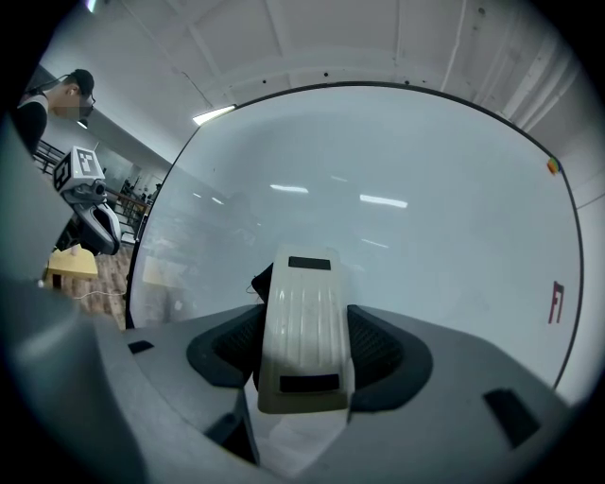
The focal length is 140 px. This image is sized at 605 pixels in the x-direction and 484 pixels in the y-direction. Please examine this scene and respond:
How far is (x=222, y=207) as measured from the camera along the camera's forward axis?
0.692 ft

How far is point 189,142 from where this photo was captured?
0.440 metres

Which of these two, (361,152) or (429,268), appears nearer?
(429,268)

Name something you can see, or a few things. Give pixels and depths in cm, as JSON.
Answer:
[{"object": "eraser", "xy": [302, 322], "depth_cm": 7.5}]

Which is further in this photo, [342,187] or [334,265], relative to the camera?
[342,187]

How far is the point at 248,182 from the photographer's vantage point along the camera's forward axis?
0.205 meters

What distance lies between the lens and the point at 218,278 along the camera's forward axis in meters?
0.176

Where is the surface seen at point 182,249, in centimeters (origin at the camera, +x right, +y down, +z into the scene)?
(-23.6, 2.1, 22.8)

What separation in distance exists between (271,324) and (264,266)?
0.088 meters

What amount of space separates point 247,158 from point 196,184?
0.159m

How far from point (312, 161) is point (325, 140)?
0.138 ft

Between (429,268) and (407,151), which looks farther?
(407,151)

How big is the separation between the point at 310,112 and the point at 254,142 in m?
0.119

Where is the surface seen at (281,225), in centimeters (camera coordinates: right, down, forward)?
(-2.7, -1.5, 16.3)

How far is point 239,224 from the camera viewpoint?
0.612ft

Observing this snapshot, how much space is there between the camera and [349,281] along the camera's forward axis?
123mm

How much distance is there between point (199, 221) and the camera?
22.6 cm

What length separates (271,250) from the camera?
0.158 m
